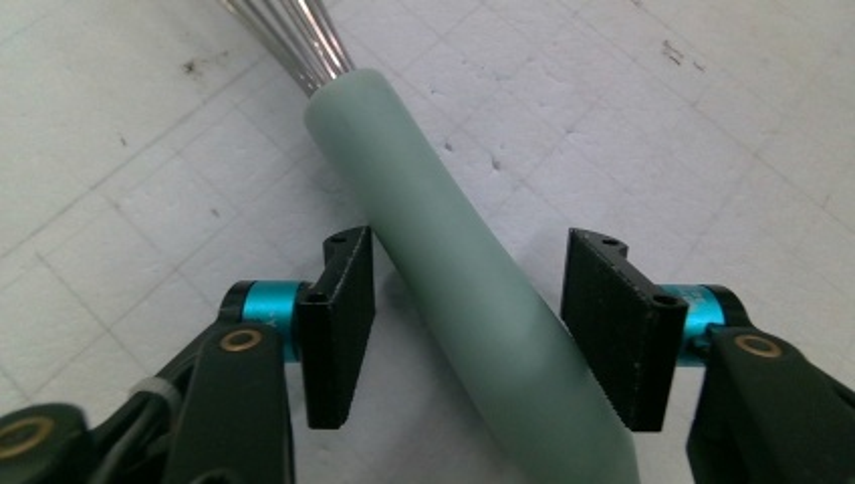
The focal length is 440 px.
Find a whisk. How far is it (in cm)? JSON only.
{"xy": [511, 351], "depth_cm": 7.6}
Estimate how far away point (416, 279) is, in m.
0.08
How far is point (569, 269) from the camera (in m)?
0.09
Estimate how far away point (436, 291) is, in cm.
8.1
